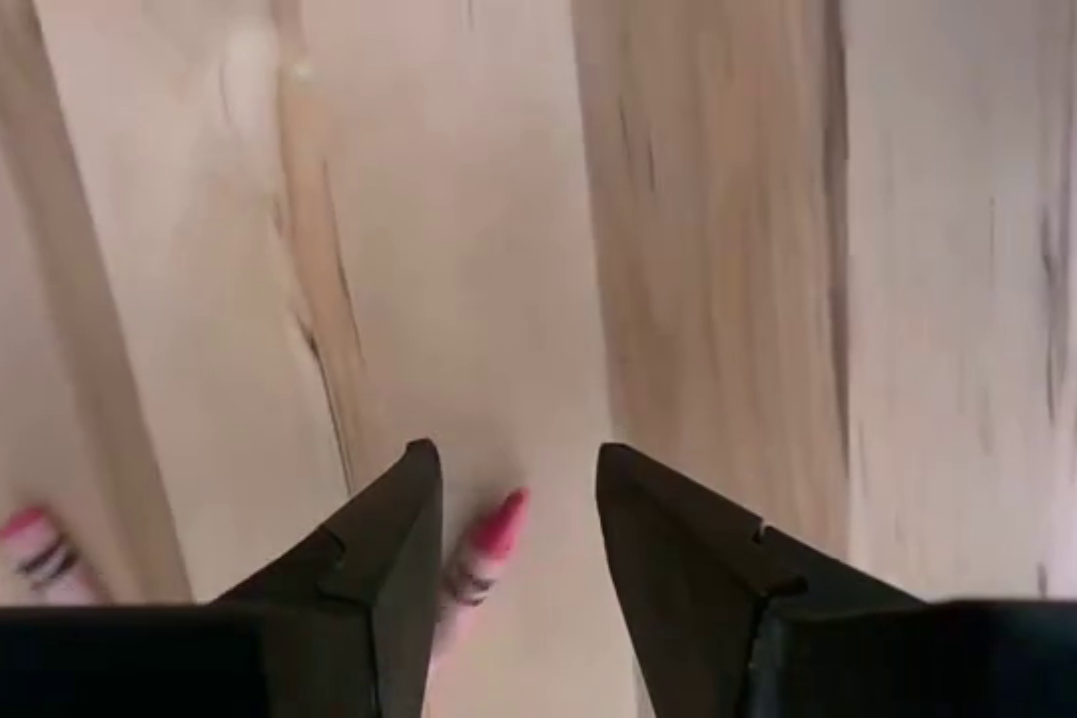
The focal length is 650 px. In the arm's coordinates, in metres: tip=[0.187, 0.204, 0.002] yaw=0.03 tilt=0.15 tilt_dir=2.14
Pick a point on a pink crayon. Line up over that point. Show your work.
Pink crayon: pixel (42, 555)
Spot straight below the gripper: (530, 445)
Gap right in the image ≈ -0.096 m
Gap up in the image ≈ -0.026 m
Image right, in the arm's axes = (cos(yaw), sin(yaw)) = (cos(0.03), sin(0.03)) = (1.000, 0.030)
Image up, in the arm's axes = (-sin(yaw), cos(yaw)) = (-0.030, 1.000)
Move = gap right × image right + gap up × image up = -0.096 × (1.000, 0.030) + (-0.026) × (-0.030, 1.000) = (-0.095, -0.029) m
New position = tip + move = (0.187, 0.204) + (-0.095, -0.029) = (0.092, 0.175) m
Distance to move = √((-0.095)² + (-0.029)²) = 0.099 m
Lined up already (within 0.02 m)? 0.099 ≥ 0.02, so no
